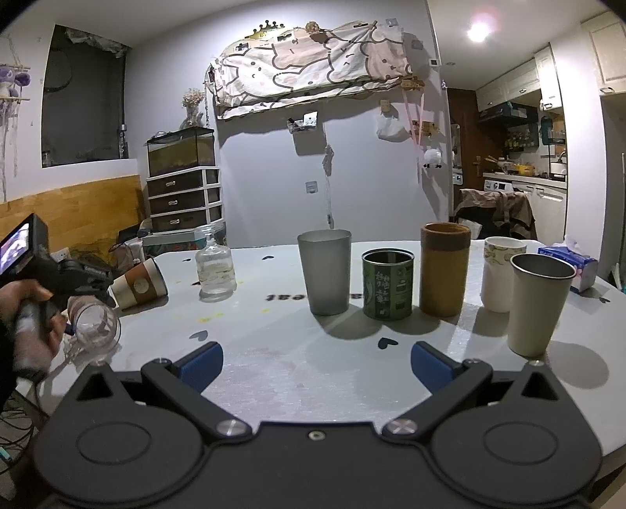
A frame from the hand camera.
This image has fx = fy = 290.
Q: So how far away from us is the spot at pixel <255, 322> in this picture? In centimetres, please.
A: 41.3
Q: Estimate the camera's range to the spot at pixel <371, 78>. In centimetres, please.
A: 109.1
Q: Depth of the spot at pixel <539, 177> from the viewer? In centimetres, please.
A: 214.6
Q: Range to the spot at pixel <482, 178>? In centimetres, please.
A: 294.6
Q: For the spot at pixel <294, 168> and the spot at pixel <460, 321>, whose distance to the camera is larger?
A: spot at pixel <294, 168>
